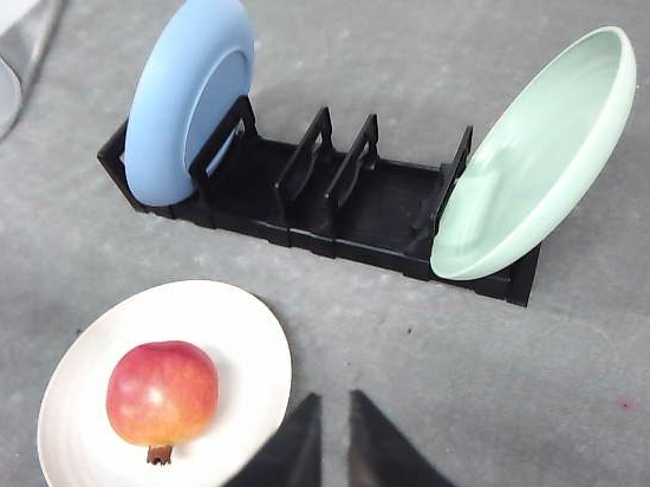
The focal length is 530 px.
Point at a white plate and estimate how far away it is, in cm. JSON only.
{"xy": [231, 337], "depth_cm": 45.6}
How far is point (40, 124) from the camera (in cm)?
68.8
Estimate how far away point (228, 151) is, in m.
0.533
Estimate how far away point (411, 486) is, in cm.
8.2
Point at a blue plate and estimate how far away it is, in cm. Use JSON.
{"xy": [188, 96], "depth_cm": 41.3}
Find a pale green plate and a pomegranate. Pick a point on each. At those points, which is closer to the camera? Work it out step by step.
Pale green plate: pixel (537, 153), depth ≈ 43.3 cm
Pomegranate: pixel (163, 394), depth ≈ 35.6 cm
Depths: 35.6 < 43.3
Answer: pomegranate
